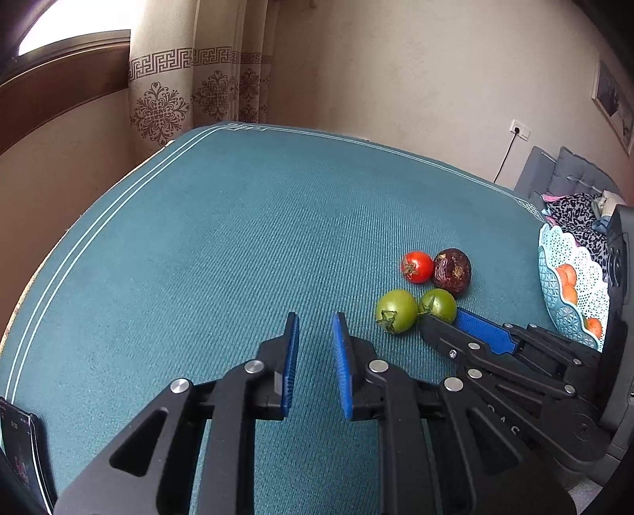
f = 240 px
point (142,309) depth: 0.137 m
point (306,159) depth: 0.321 m
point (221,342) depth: 0.136 m
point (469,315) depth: 0.144 m
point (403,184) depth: 0.318 m
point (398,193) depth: 0.294 m
